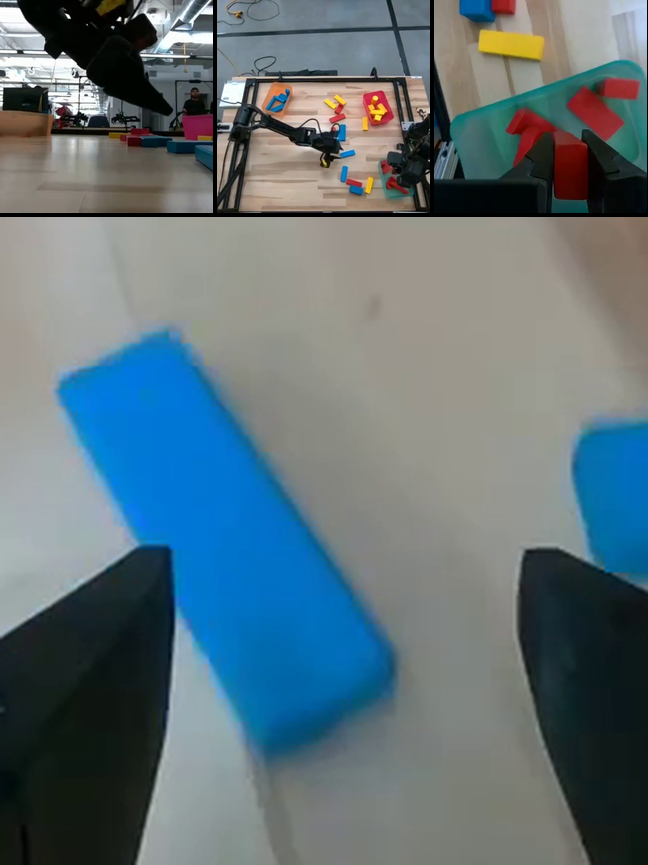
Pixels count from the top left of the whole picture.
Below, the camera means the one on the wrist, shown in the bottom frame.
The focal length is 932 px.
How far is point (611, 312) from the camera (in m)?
0.190
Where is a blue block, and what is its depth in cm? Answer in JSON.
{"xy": [219, 579], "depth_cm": 14.9}
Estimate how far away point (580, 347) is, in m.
0.186
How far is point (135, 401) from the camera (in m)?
0.166
